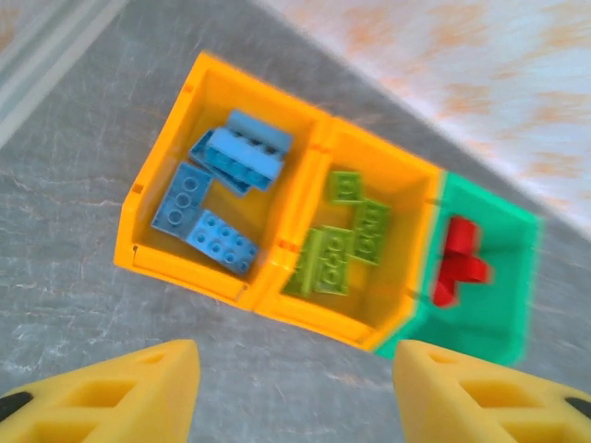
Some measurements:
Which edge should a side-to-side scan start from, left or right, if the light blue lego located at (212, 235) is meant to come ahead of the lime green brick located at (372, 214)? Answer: left
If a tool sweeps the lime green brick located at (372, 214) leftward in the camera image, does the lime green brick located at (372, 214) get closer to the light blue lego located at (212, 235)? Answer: yes
